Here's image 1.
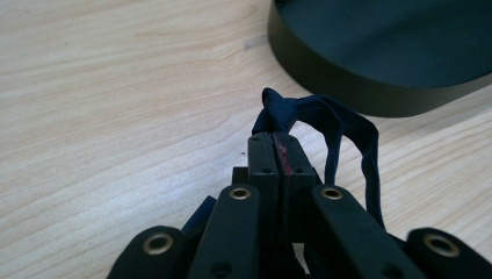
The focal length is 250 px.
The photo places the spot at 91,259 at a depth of 0.115 m.
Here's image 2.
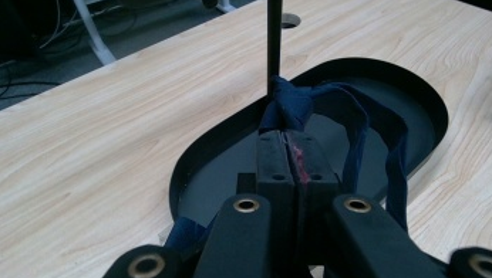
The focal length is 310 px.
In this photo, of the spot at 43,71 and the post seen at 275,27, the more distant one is the spot at 43,71.
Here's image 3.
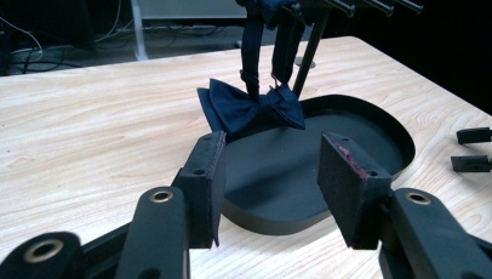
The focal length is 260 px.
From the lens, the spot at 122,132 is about 0.330 m away.
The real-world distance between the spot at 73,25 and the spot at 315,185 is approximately 1.568 m.
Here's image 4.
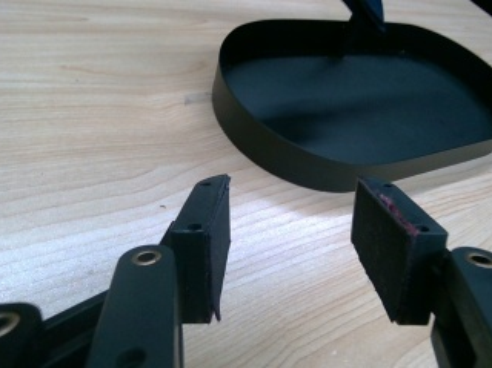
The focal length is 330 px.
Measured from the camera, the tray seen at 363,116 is 0.268 m away.
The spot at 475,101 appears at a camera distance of 0.335 m.
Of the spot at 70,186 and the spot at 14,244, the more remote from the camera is the spot at 70,186.
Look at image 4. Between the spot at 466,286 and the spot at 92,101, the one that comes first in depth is the spot at 466,286.
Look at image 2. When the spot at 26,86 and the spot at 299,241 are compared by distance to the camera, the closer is the spot at 299,241.
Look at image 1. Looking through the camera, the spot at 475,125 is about 0.164 m away.
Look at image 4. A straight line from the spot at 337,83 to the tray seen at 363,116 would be 0.040 m long.
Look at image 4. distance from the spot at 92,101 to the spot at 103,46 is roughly 0.059 m
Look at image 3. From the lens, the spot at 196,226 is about 0.076 m away.
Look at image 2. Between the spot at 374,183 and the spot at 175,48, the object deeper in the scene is the spot at 175,48.
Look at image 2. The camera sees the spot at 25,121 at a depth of 0.368 m.
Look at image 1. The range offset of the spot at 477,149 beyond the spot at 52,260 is 0.042 m.
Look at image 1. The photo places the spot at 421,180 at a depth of 0.143 m.
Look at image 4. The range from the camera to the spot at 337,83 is 0.286 m.
